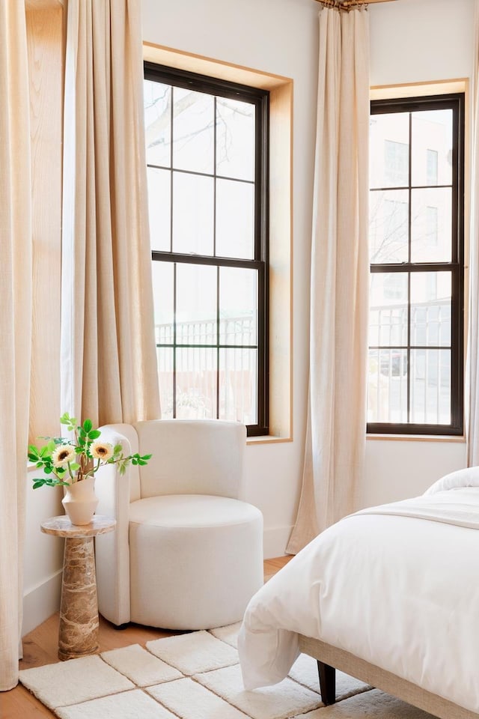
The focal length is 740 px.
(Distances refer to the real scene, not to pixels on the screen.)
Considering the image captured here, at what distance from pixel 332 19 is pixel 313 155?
31.2 inches

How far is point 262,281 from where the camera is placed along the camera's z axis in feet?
14.8

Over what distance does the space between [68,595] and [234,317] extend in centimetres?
203

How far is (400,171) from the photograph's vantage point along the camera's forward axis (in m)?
4.61

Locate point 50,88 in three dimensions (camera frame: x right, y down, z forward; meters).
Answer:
(-0.89, -1.28, 3.48)

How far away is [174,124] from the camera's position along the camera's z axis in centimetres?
415

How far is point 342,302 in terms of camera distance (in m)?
4.36

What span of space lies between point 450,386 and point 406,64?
6.43 ft

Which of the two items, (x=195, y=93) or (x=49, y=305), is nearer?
(x=49, y=305)

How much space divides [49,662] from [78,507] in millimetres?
579

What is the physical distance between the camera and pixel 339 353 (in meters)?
4.35

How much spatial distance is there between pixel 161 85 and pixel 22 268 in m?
1.86

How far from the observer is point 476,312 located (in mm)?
4227

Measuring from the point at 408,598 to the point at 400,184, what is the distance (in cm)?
320

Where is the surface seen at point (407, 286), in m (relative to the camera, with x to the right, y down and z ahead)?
(1.04, -0.45, 4.59)

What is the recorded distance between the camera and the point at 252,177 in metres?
4.51

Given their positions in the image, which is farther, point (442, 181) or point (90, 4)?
point (442, 181)

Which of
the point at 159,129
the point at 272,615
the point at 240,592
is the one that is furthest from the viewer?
the point at 159,129

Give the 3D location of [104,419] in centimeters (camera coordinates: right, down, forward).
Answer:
(-65, 29, 356)

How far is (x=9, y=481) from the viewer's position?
2.51 meters

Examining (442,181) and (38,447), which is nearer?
(38,447)

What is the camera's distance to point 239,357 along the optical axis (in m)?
4.43

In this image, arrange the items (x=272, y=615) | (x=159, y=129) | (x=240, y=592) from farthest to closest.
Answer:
(x=159, y=129)
(x=240, y=592)
(x=272, y=615)
